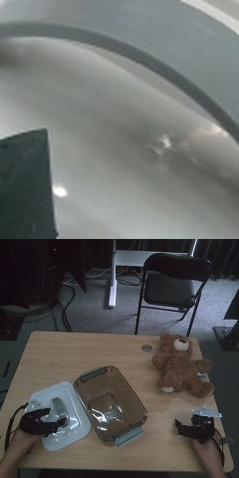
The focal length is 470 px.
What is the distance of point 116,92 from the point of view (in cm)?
15.1

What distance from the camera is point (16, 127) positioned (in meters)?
0.14

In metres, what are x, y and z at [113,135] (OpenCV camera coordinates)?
(-0.001, 0.005, 0.143)

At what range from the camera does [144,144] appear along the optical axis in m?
0.14

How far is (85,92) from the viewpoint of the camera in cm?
15.0

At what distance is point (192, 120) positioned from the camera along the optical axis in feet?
0.48

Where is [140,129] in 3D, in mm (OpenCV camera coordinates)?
(7, 3, 145)

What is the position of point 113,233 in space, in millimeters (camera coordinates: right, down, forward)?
(-1, 31, 128)

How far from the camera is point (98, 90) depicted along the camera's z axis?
15.0cm

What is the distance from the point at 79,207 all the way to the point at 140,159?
2.3 centimetres

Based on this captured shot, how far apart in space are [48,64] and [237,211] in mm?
74

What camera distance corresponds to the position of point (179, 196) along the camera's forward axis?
13.4 centimetres

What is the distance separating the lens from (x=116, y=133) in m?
0.14

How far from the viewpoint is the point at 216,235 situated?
0.420 feet

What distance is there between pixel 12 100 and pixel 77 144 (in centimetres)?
2.4

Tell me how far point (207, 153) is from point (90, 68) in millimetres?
46
